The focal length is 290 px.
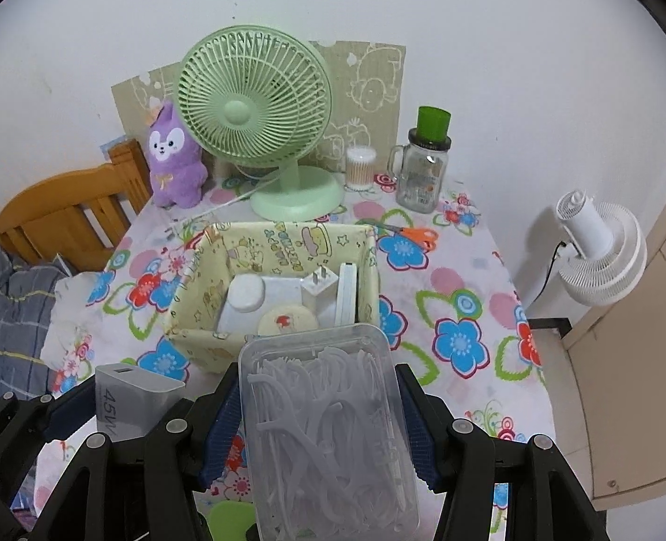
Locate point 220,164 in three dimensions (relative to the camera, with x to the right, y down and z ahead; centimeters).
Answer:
(-24.4, -24.0, 57.7)

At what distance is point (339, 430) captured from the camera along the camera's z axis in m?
0.095

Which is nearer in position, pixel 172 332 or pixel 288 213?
pixel 172 332

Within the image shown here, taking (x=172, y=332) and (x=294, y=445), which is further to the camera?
(x=172, y=332)

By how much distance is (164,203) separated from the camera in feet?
1.693

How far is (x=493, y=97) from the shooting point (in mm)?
445

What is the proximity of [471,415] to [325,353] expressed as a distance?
256mm

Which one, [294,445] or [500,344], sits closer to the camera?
[294,445]

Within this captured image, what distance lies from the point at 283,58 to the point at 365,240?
23.0 cm

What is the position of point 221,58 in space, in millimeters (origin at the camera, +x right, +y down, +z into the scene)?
(-120, -243, 244)

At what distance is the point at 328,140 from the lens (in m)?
0.550

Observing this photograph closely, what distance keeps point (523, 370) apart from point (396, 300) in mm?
200

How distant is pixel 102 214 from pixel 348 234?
716mm

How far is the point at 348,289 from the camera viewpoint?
0.322 meters

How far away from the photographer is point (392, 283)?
39.2 cm

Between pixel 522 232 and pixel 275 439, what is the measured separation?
0.855m

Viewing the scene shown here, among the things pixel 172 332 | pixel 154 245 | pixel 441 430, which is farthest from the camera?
pixel 154 245

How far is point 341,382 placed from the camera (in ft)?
0.347

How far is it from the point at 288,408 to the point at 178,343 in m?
0.185

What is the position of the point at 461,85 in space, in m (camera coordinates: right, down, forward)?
(0.252, -0.366, 0.439)

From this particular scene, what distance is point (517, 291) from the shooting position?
894 millimetres

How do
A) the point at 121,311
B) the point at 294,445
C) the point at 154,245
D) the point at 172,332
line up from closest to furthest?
the point at 294,445 < the point at 172,332 < the point at 121,311 < the point at 154,245

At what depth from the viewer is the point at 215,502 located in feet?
0.663
